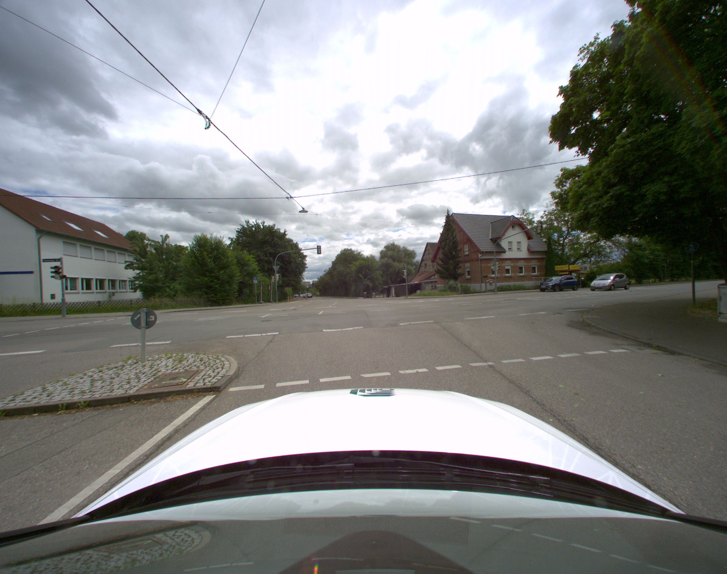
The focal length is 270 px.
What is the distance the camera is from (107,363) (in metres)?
5.45

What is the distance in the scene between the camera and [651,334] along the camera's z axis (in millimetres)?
6949

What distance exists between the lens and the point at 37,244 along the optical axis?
73.9 feet

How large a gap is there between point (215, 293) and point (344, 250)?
46184mm

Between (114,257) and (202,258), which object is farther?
(114,257)

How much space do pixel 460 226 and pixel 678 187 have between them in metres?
28.2

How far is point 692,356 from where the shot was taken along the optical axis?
5212mm

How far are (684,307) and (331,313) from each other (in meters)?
15.1

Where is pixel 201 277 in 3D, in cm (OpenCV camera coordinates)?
(-1556, -70, 2536)

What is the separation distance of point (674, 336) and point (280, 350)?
31.4 ft

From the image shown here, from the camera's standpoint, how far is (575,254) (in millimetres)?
36432

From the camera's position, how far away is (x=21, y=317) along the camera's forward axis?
1800 centimetres

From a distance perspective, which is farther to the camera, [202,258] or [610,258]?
[610,258]

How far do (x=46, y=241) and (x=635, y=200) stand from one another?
1529 inches

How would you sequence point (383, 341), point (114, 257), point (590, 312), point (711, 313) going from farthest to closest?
1. point (114, 257)
2. point (590, 312)
3. point (711, 313)
4. point (383, 341)

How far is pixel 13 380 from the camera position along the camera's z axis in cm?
500

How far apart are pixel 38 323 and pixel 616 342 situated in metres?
24.5

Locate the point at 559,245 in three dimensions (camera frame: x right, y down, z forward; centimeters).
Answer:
(2712, -553, 3860)

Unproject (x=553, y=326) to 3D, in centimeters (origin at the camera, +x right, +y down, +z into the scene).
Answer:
(617, 134, 906)

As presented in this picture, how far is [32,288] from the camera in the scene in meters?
22.4

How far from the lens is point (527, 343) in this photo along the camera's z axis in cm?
657

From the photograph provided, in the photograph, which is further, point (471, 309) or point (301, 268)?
point (301, 268)

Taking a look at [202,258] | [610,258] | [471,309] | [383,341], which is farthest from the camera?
[610,258]
